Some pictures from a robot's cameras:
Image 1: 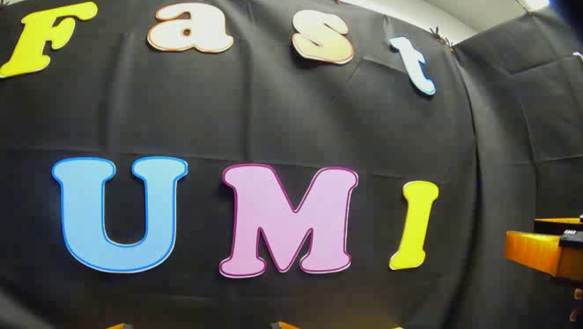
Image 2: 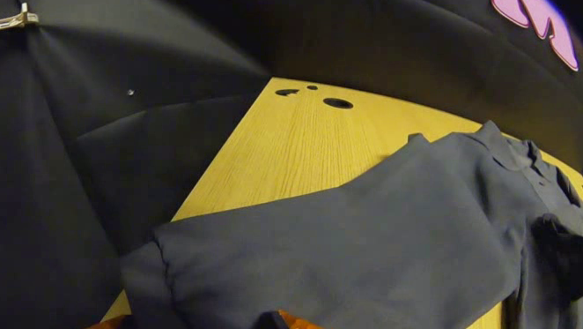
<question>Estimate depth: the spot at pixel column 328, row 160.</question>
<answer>317 mm</answer>
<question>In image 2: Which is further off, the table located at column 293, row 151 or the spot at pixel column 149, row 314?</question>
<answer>the table located at column 293, row 151</answer>
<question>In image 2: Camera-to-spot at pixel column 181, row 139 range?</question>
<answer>545 mm</answer>
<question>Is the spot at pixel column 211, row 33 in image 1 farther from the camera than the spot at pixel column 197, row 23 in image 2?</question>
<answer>yes</answer>
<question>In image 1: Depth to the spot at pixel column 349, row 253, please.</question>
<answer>725 mm</answer>
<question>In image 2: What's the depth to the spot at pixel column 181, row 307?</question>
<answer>124 mm</answer>
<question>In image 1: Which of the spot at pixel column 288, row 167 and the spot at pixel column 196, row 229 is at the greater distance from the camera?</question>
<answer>the spot at pixel column 288, row 167</answer>
